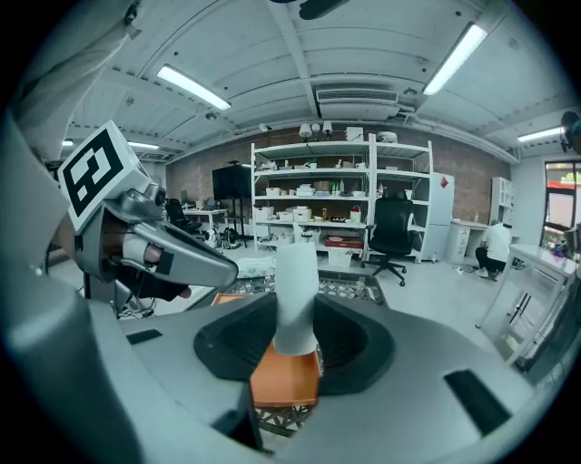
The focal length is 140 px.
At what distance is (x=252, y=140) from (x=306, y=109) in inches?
55.62

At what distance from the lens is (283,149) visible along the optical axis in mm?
2139

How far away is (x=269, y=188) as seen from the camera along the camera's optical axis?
7.979 ft

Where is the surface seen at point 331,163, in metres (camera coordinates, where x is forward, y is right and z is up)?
(2.498, 0.739, 1.267)

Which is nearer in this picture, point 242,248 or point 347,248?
point 347,248

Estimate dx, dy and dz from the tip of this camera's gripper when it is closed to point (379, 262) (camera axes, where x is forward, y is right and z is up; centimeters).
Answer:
(162.8, 122.9, -44.3)

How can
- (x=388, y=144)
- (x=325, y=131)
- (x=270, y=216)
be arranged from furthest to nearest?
(x=270, y=216), (x=325, y=131), (x=388, y=144)

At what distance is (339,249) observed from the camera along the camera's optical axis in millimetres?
2174

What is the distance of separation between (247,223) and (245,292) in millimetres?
2999

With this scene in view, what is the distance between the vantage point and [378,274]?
5.436ft

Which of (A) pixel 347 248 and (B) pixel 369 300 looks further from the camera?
(A) pixel 347 248

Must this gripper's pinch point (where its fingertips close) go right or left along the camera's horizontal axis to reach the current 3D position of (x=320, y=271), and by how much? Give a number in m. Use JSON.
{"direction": "right", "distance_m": 0.126}

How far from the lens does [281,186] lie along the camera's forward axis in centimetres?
282.2

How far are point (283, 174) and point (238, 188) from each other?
1.12 metres

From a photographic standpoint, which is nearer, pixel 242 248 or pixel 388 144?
pixel 388 144

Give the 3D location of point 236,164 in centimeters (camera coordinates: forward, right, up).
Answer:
(294.9, -137.8, 151.3)

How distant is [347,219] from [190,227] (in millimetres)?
3317

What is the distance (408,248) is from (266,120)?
3718 mm

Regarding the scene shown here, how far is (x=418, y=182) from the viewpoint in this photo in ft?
6.22

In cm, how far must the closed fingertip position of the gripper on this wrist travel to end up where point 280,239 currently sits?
232.2

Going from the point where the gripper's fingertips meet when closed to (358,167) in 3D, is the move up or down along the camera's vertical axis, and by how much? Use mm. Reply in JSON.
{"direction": "up", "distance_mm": 989}

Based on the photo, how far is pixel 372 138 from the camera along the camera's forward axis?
65.25 inches

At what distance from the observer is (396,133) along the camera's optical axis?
6.572 feet

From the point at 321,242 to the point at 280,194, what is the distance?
3.848 feet

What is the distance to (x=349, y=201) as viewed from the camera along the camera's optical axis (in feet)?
8.24

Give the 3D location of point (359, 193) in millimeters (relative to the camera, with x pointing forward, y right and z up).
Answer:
(2006, 1022, 542)

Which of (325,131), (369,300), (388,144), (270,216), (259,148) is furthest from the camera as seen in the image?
(259,148)
